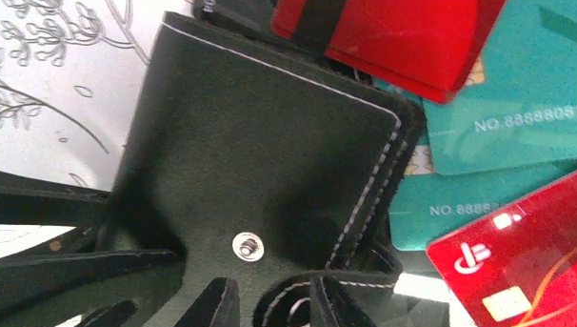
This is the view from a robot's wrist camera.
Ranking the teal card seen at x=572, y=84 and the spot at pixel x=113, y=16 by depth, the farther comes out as the spot at pixel x=113, y=16.
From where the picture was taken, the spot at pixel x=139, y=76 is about 5.1 inches away.
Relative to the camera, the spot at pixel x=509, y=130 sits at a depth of 4.3 inches.
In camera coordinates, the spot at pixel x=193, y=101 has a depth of 4.1 inches.
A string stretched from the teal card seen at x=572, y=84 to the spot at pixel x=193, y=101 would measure 3.8 inches.
